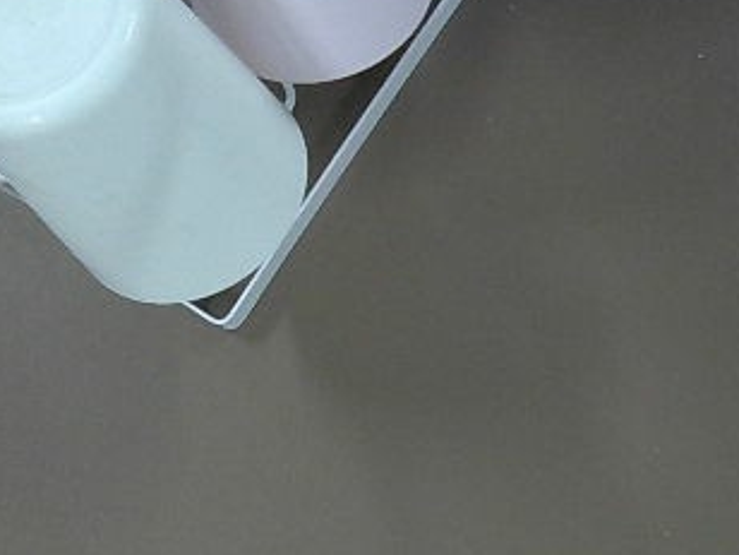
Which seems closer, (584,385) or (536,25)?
(584,385)

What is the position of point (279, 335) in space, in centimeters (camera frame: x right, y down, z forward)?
(-3.3, 2.1, 41.3)

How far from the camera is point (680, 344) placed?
15.24 inches

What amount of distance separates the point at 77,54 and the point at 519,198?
0.189 metres

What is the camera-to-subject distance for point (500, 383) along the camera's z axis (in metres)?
0.395

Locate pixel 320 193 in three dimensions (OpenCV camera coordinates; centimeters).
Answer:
(-1.8, -3.1, 41.5)

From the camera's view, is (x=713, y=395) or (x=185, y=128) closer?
(x=185, y=128)

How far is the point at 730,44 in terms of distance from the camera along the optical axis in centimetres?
40.5

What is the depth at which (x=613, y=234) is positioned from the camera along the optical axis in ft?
1.309

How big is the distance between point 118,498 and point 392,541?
10.2 cm

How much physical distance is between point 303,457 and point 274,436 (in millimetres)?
13

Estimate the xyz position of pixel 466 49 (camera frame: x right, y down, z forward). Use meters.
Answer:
(0.037, -0.085, 0.422)

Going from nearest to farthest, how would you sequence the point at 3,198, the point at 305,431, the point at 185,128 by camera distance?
the point at 185,128
the point at 305,431
the point at 3,198

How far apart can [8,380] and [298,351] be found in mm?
111

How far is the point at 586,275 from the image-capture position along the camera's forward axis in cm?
39.8

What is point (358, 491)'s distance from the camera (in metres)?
0.397

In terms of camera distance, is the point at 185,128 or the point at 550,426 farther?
the point at 550,426

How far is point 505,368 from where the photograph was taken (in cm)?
39.6

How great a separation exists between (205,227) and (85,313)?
5.44 inches

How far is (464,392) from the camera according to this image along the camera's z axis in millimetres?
397

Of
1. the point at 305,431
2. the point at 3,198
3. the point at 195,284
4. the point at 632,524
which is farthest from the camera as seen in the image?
the point at 3,198

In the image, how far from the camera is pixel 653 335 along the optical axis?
1.278ft

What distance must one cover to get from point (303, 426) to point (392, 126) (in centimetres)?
11.6
